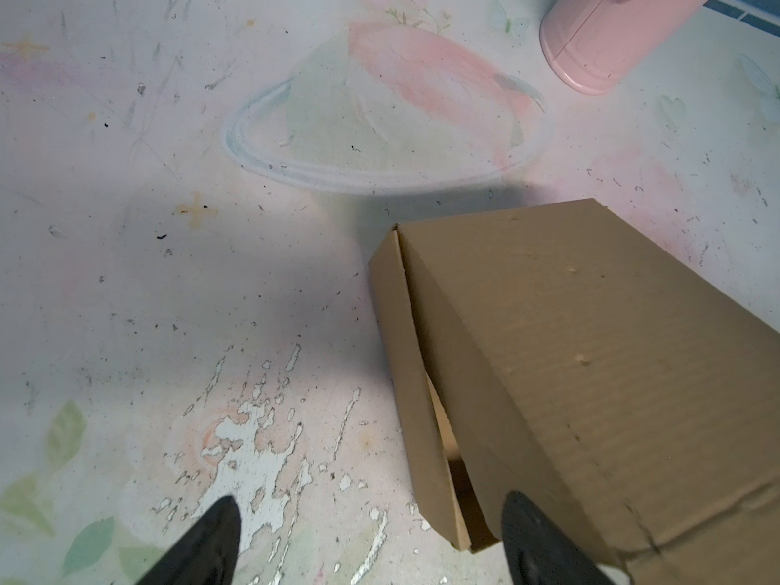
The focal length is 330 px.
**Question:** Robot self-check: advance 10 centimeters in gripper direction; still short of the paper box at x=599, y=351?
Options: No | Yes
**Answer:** No

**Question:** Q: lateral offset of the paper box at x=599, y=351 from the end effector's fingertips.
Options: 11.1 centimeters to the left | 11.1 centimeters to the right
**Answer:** 11.1 centimeters to the right

